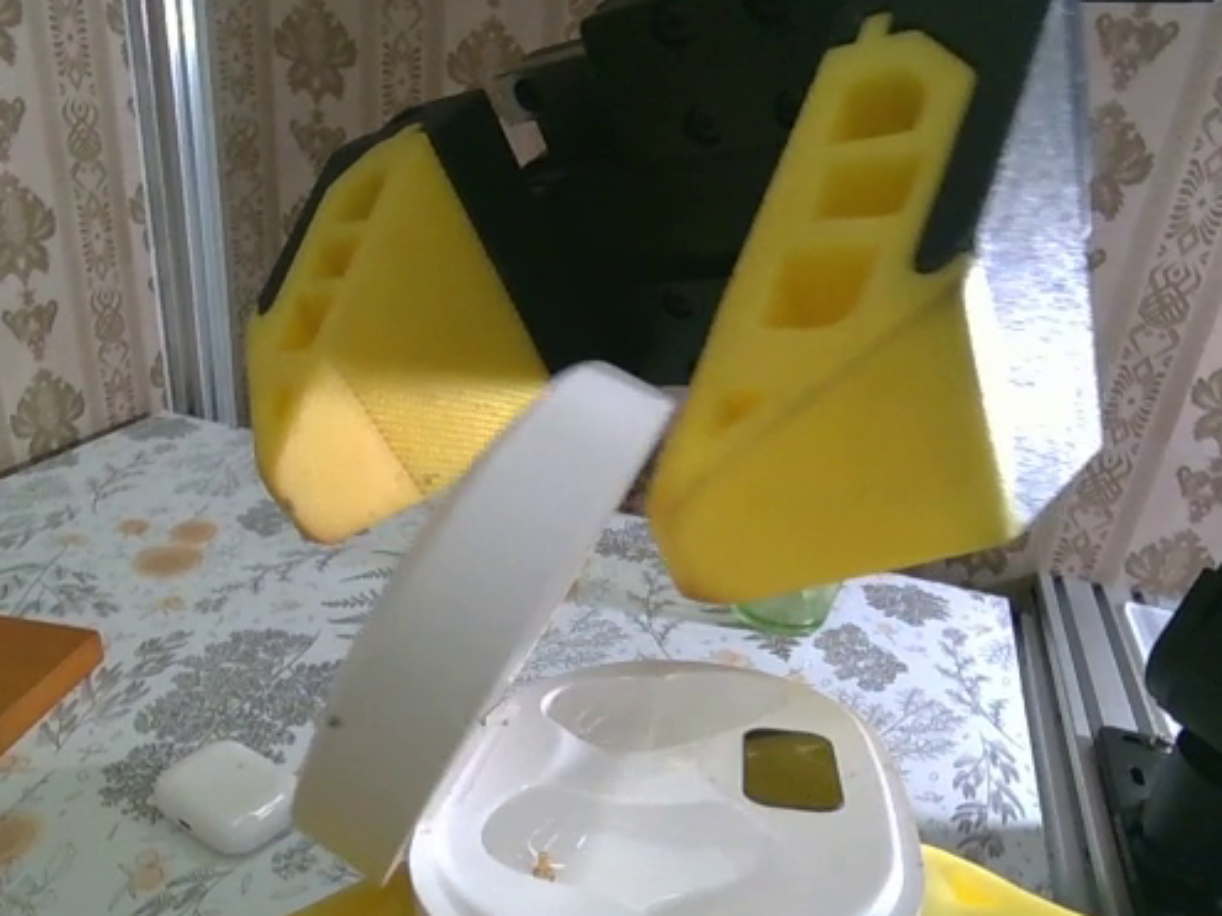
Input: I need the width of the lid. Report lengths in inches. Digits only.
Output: 0.4
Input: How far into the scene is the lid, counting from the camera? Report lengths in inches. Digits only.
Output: 2.7
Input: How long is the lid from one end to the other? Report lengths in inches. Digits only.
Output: 1.7
